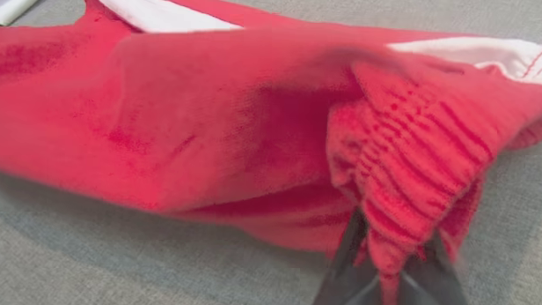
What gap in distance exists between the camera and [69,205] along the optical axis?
0.207 metres

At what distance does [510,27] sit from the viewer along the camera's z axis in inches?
8.13

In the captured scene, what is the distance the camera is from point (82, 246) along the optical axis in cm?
19.0

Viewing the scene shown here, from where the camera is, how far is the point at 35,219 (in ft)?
0.688

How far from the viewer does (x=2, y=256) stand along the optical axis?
20.3 centimetres

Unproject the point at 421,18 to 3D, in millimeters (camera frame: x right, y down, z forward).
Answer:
(83, -76, 232)

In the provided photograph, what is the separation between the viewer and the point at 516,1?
0.225 metres

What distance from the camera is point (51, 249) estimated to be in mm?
195

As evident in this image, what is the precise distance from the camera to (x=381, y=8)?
252 millimetres

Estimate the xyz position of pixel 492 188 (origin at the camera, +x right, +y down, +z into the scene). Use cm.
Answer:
(7.8, 1.3, 14.4)

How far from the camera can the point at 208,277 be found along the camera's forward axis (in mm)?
160

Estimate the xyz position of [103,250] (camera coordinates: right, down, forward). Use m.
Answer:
(-0.061, 0.036, 0.185)
